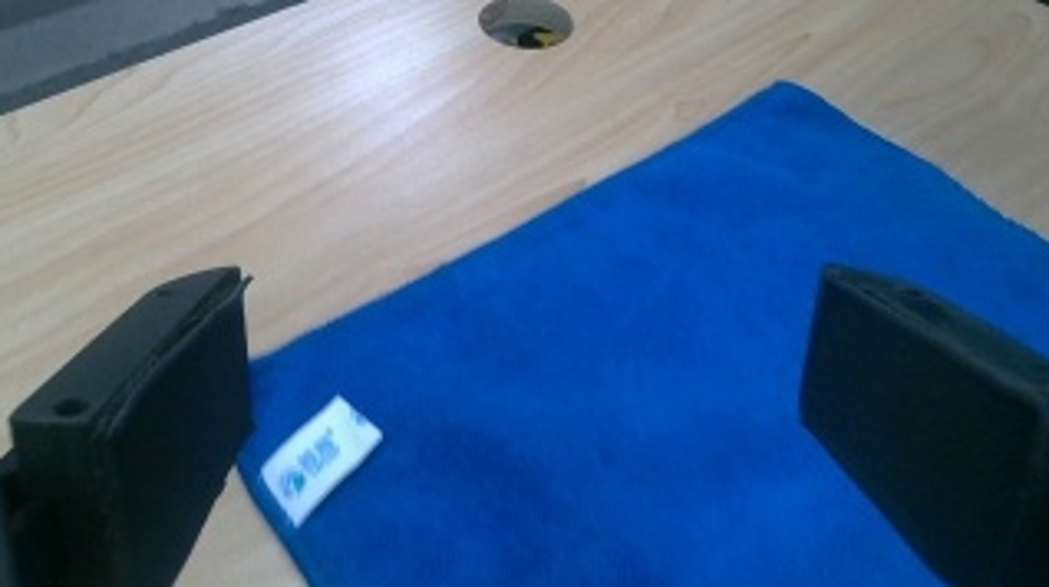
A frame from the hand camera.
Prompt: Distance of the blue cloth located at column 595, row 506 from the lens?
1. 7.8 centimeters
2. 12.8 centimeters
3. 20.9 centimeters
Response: 3

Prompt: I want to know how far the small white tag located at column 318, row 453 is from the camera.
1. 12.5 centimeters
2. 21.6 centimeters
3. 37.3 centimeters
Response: 2

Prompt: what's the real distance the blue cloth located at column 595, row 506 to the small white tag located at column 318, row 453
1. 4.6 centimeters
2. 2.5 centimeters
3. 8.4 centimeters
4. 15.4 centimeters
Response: 3

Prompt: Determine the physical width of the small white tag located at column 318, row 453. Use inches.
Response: 0.8 inches.

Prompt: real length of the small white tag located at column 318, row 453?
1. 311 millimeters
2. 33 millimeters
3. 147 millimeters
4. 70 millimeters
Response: 2

